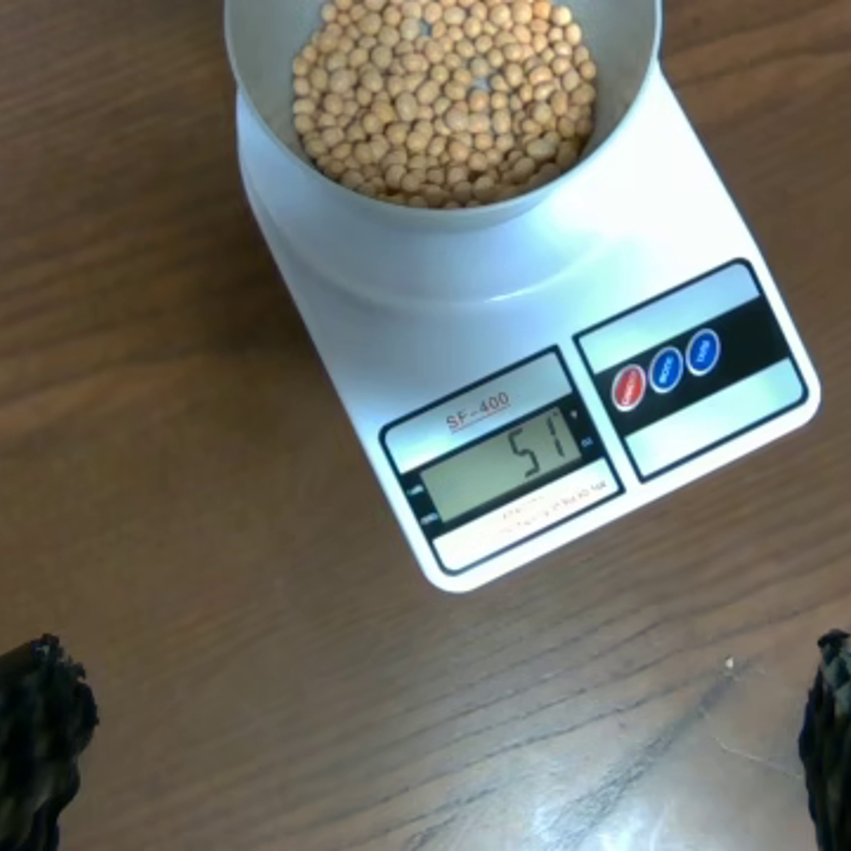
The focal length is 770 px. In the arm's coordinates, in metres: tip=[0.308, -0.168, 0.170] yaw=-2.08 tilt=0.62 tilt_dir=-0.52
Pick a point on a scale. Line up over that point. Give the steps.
Scale: pixel (398, 332)
Spot straight below the gripper: (443, 603)
Error right in the image ≈ -0.017 m
Error up in the image ≈ 0.090 m
Image right, in the arm's axes = (cos(yaw), sin(yaw)) = (cos(-2.08), sin(-2.08)) = (-0.487, -0.873)
Image up, in the arm's axes = (-sin(yaw), cos(yaw)) = (0.873, -0.487)
Move = error right × image right + error up × image up = -0.017 × (-0.487, -0.873) + 0.090 × (0.873, -0.487) = (0.087, -0.029) m
Target = tip + move = (0.308, -0.168) + (0.087, -0.029) = (0.395, -0.197) m
Distance to move = √(0.087² + (-0.029)²) = 0.092 m
Lined up to begin with (within 0.02 m)? 0.092 ≥ 0.02, so no
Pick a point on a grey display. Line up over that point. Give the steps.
Grey display: pixel (504, 450)
Spot straight below the gripper: (443, 603)
Error right in the image ≈ 0.019 m
Error up in the image ≈ 0.052 m
Image right, in the arm's axes = (cos(yaw), sin(yaw)) = (cos(-2.08), sin(-2.08)) = (-0.487, -0.873)
Image up, in the arm's axes = (-sin(yaw), cos(yaw)) = (0.873, -0.487)
Move = error right × image right + error up × image up = 0.019 × (-0.487, -0.873) + 0.052 × (0.873, -0.487) = (0.036, -0.042) m
Target = tip + move = (0.308, -0.168) + (0.036, -0.042) = (0.344, -0.210) m
Distance to move = √(0.036² + (-0.042)²) = 0.055 m
Lined up to begin with (within 0.02 m)? 0.055 ≥ 0.02, so no
